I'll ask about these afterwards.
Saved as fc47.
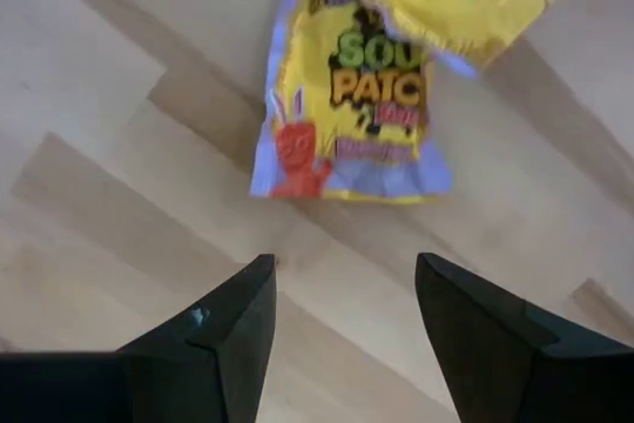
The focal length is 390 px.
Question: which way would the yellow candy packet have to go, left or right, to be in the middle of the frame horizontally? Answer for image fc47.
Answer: left

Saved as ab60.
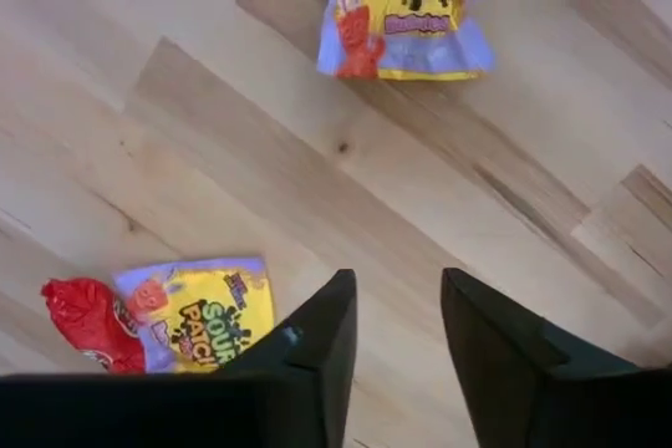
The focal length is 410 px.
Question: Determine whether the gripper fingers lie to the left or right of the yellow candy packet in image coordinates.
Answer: right

